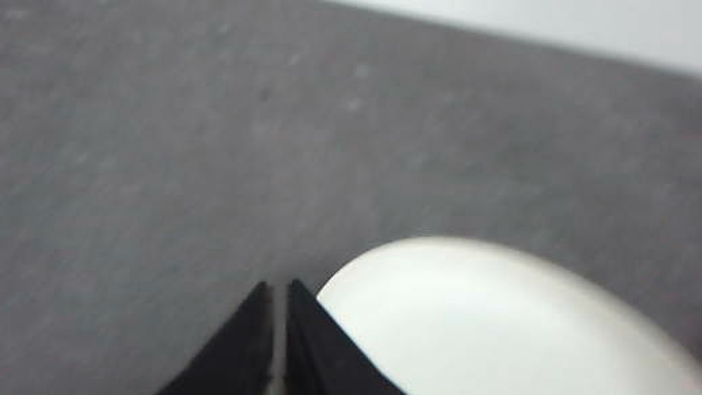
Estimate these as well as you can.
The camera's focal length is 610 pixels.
From the hand's current position, the white plate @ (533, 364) is to the right.
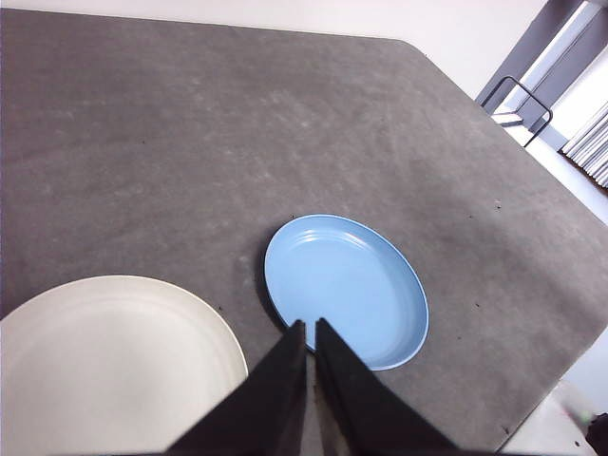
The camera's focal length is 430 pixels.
From the hand's current position, the white plate @ (117, 361) is to the left.
